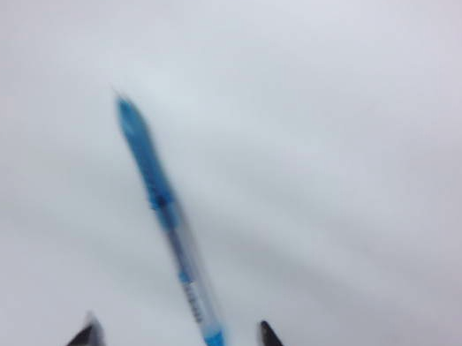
> Estimate how much forward motion is left before the fingertips draw level with the pen at pixel (162, 199). (Unit: inches)
3.6
> Measure the sideways offset of the pen at pixel (162, 199) from the jaws. (Unit: inches)
left by 0.7
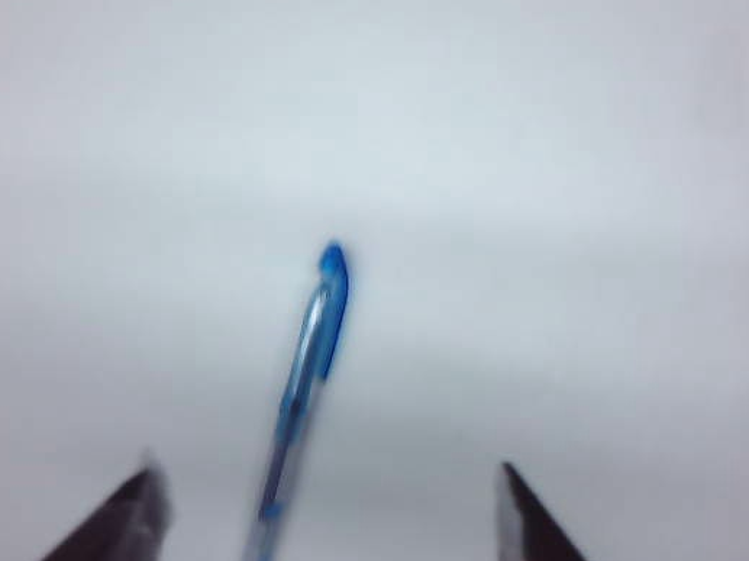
> Estimate how much forward motion is left before the fingertips draw level with the pen. (Unit: inches)
5.4
> Measure the sideways offset of the pen from the jaws. (Unit: inches)
left by 0.8
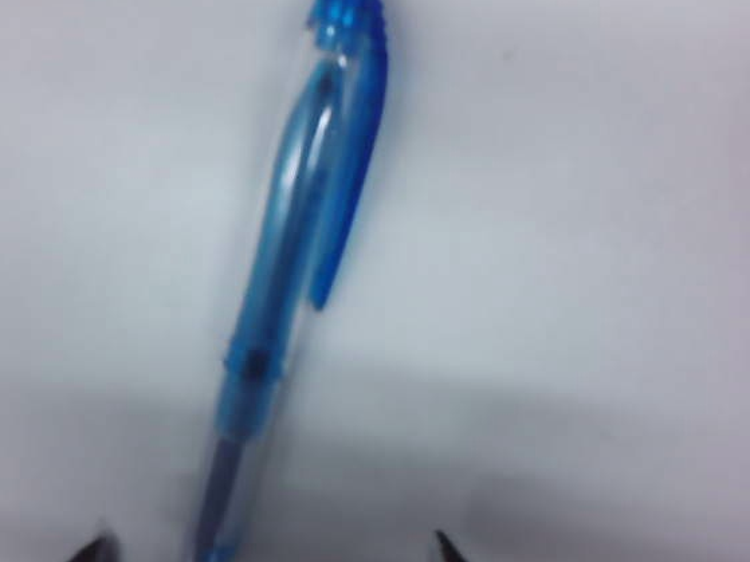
> Estimate how much forward motion is left before the fingertips draw level with the pen at pixel (330, 126). (Unit: inches)
1.6
> Measure the sideways offset of the pen at pixel (330, 126) from the jaws. (Unit: inches)
right by 0.3
